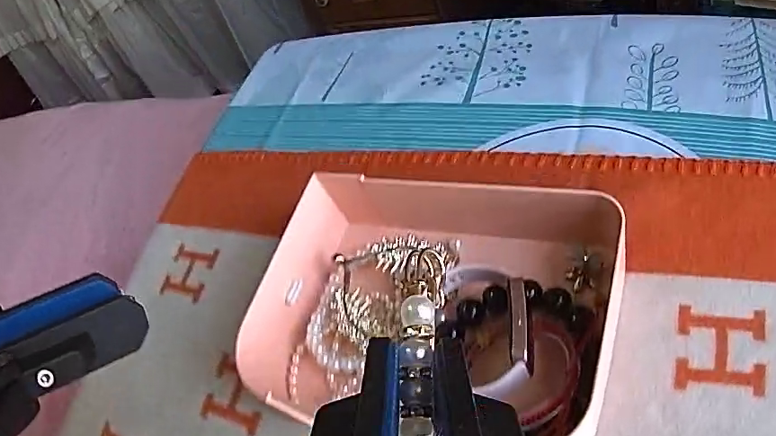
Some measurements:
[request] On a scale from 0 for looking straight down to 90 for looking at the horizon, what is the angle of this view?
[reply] 43 degrees
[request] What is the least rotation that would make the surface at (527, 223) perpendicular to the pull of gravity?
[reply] 87 degrees
